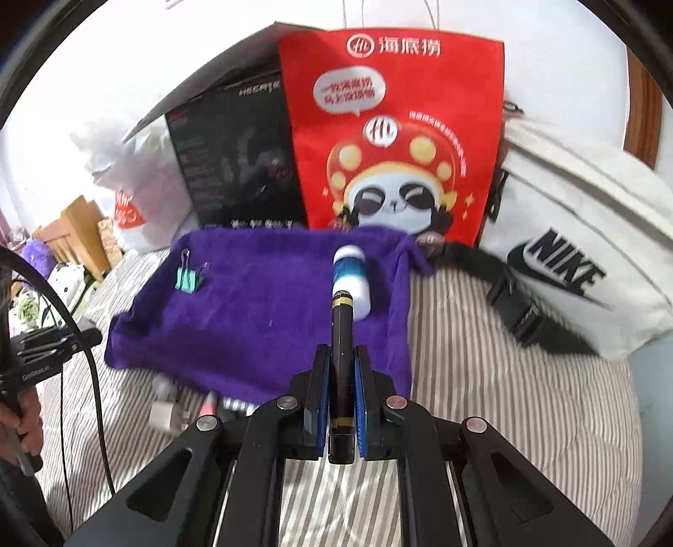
- spatial distance point column 131, row 374 to point column 518, row 295 (centimeters): 44.7
- distance camera to point column 160, row 319 (centimeters): 27.8
- point column 131, row 374/point column 254, row 492 farther from lens: point column 131, row 374
- viewer distance to point column 510, row 141 (centimeters): 19.7
- point column 518, row 295 camera distance (centimeters): 21.3
